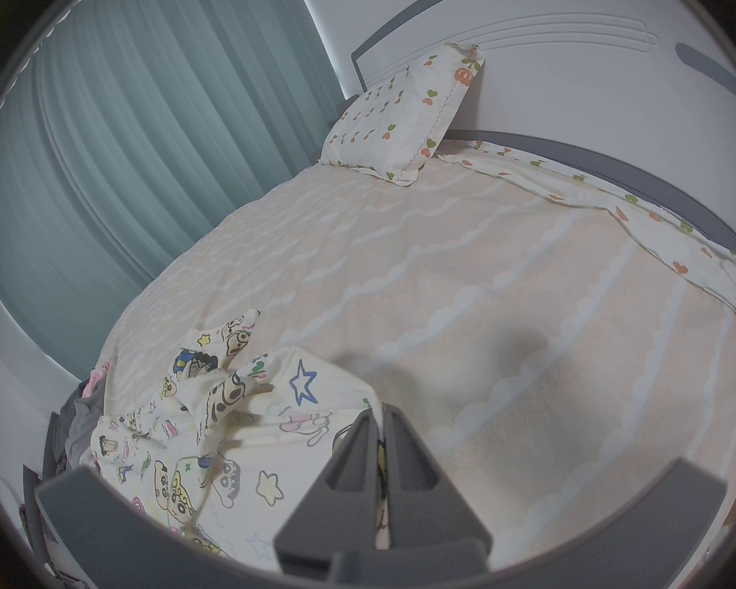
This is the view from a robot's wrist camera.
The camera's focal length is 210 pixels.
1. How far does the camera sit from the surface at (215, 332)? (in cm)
Around 28.0 cm.
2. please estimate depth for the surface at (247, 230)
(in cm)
Roughly 58.2 cm.
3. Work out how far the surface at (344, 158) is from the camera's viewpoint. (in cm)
It's about 64.2 cm away.
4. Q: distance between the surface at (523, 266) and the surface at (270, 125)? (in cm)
Roughly 147.2 cm in a straight line.
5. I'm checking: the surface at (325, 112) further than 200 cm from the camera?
no
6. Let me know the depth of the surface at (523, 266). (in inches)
About 7.1 in.
